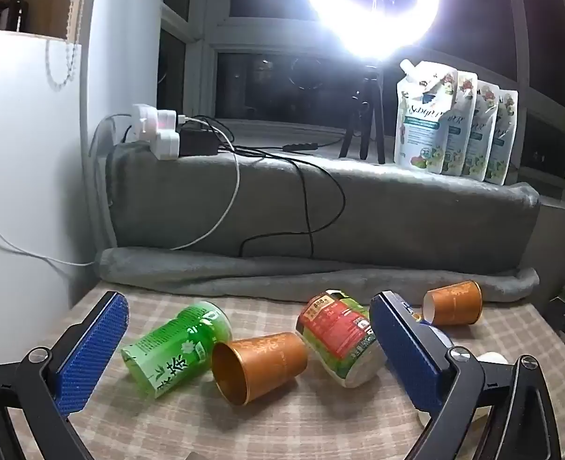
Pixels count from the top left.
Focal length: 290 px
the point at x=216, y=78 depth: 41.4 inches
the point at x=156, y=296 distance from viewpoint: 15.8 inches
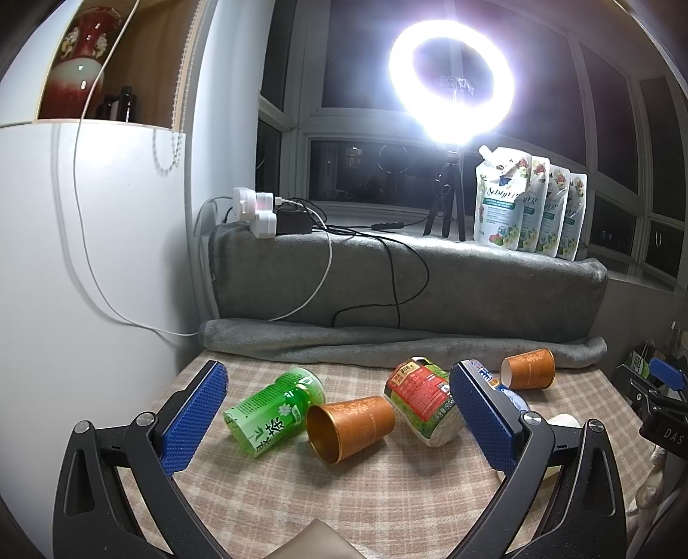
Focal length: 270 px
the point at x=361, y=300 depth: 17.1 inches
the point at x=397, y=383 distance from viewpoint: 11.8 inches
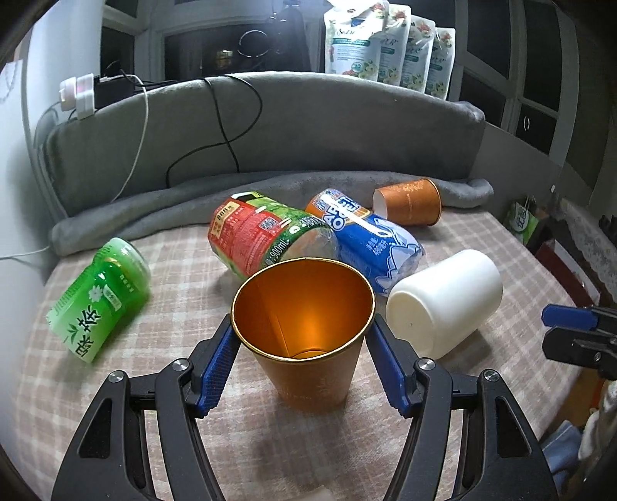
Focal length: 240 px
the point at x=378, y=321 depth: 4.2 inches
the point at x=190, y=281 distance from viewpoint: 9.2 inches
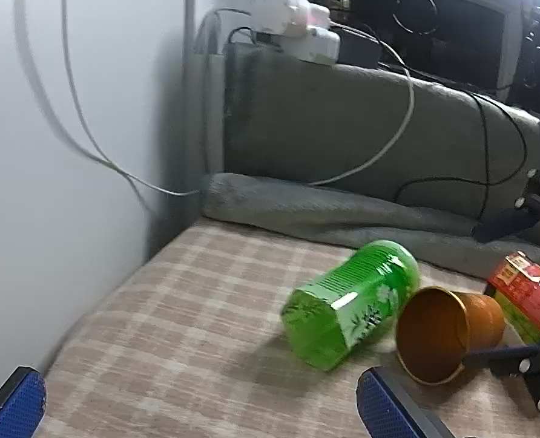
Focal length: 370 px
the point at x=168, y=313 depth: 11.3 inches
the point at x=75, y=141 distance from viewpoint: 10.9 inches
